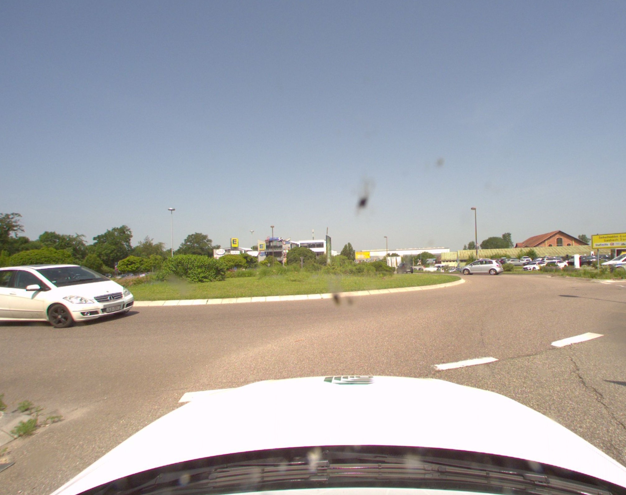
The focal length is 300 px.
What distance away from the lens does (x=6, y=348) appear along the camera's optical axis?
21.2ft

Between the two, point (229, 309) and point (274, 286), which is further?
point (274, 286)

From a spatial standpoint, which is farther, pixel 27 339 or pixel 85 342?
pixel 27 339

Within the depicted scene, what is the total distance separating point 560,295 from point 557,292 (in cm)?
131

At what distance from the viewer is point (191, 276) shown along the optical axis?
735 inches

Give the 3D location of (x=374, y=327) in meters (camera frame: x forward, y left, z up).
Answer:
(6.40, -1.34, -1.72)

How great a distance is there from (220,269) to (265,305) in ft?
37.0

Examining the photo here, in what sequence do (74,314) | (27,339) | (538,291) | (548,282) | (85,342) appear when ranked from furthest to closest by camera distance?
(548,282) > (538,291) > (74,314) > (27,339) > (85,342)

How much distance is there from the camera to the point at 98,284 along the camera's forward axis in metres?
9.38

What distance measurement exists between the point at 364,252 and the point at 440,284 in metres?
33.7

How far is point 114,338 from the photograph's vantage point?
675 cm

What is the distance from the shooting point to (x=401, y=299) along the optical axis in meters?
10.3

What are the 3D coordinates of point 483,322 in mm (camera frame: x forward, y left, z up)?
(6486, -3911, -1691)

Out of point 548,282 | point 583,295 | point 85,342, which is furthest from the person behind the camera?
point 548,282

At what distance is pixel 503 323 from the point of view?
20.8 feet

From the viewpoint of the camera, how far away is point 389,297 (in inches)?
433

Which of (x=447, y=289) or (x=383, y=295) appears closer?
(x=383, y=295)

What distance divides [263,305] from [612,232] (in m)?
23.5

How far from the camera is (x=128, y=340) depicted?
6535mm

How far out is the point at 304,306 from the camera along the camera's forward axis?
9574mm

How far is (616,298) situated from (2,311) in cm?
1859

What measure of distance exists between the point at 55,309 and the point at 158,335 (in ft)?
11.3

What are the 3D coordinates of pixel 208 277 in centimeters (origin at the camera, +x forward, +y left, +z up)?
(1930, 629, -182)
